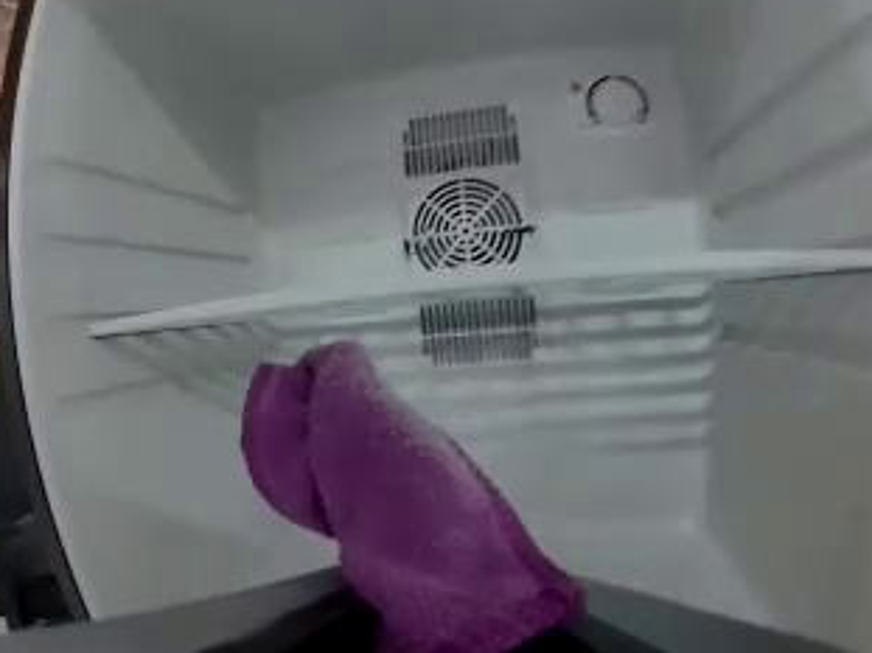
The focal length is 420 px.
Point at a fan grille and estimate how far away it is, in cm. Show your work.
Position in the image: (466, 225)
Opposite edges: (413, 222), (525, 222)
Apparent size = 525 - 413 = 112 px
Physical size ~ 8.2 cm
Depth = focal length * physical size / apparent size = 420 * 8.2 / 112 = 30.7 cm
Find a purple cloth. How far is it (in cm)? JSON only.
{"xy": [436, 547], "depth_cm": 8.2}
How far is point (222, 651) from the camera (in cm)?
5.9
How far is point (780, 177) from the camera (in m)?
0.17
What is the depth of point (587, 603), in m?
0.08
